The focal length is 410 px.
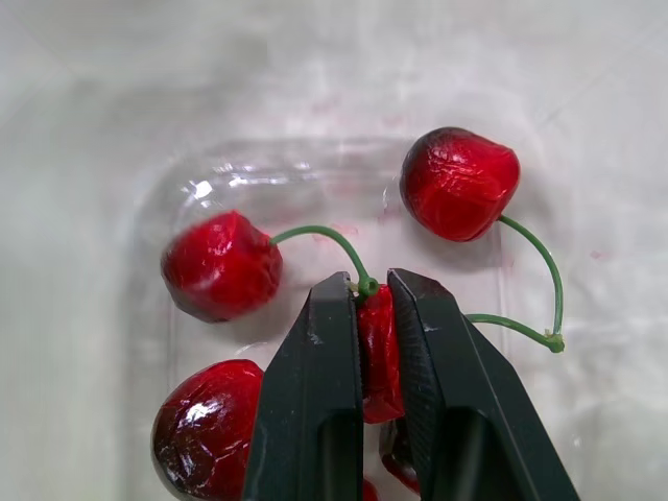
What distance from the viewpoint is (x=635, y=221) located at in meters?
0.138

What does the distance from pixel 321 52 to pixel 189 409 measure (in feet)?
0.402

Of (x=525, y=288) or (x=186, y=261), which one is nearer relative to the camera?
(x=186, y=261)

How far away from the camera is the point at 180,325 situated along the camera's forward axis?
127 millimetres

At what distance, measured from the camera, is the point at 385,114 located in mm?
142

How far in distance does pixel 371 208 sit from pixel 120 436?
0.343ft

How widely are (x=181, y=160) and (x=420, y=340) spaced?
104 millimetres

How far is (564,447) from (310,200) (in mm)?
112

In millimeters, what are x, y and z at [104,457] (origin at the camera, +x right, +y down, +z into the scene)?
(-68, 61, 120)

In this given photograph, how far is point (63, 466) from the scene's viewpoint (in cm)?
11.9

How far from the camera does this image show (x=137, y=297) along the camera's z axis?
12.8cm

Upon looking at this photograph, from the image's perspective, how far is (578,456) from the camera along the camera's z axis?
125 millimetres

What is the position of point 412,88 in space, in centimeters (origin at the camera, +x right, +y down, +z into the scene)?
(2.8, -5.8, 14.4)

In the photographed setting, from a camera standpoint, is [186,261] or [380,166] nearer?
[186,261]

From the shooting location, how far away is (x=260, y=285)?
111mm

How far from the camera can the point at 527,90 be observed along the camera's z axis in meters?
0.146

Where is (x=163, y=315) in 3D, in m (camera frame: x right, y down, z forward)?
(-0.053, 0.020, 0.127)

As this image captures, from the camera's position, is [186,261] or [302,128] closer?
[186,261]

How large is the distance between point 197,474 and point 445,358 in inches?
2.52

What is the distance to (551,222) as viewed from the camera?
0.138 metres

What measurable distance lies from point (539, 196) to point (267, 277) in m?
0.096
